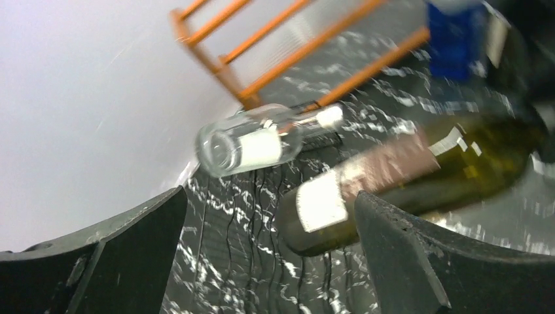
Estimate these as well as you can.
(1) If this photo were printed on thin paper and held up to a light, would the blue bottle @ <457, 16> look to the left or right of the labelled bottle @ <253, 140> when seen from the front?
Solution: right
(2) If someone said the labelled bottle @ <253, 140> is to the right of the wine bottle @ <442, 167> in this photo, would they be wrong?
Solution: yes
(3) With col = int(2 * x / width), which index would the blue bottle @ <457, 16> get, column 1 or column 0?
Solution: column 1
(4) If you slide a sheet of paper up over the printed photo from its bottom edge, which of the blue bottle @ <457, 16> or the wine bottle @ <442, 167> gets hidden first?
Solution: the wine bottle
